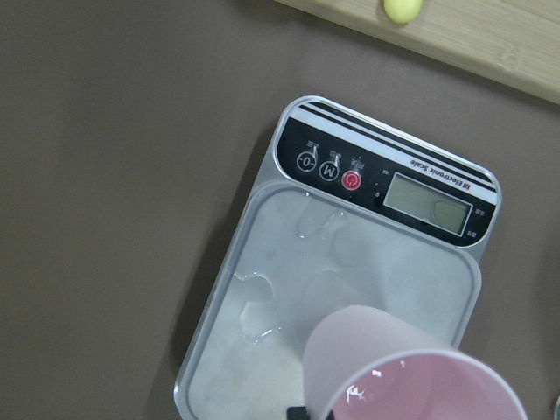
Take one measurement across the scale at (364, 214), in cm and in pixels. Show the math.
Physical size ≈ 14.3 cm
Edges: (229, 249), (459, 339)
Size in pixels = √((459 − 229)² + (339 − 249)²) = 247 px
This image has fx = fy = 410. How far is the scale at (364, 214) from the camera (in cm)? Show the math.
Depth = focal length × physical size / size in pixels = 410 × 14.3 / 247 = 23.7 cm
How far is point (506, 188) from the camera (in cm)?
27.5
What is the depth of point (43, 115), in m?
0.241
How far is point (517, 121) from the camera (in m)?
0.274
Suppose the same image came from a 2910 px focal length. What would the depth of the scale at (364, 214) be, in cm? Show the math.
Depth = focal length × physical size / size in pixels = 2910 × 14.3 / 247 = 168.5 cm
